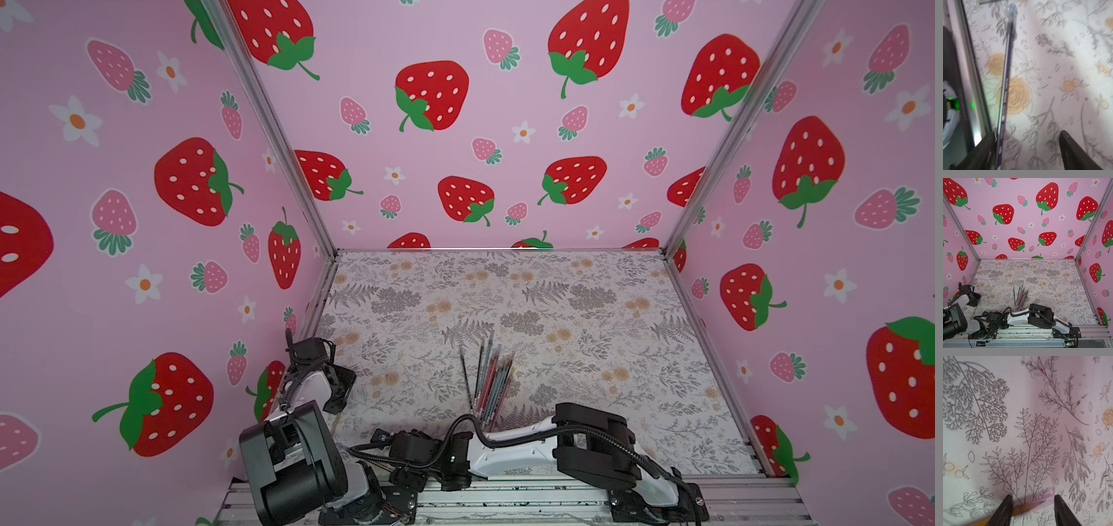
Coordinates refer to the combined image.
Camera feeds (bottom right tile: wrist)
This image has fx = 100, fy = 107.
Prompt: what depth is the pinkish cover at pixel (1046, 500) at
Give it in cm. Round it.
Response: 10

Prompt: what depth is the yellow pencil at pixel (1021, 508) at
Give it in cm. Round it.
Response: 10

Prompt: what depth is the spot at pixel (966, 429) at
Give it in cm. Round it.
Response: 7

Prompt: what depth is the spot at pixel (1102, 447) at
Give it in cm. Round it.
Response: 11

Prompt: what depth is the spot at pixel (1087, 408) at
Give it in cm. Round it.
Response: 9

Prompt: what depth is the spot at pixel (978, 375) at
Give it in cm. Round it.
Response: 7

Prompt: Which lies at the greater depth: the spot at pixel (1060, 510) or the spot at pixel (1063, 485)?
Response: spot at pixel (1063, 485)

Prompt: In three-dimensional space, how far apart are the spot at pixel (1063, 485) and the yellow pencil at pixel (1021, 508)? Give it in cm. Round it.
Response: 5

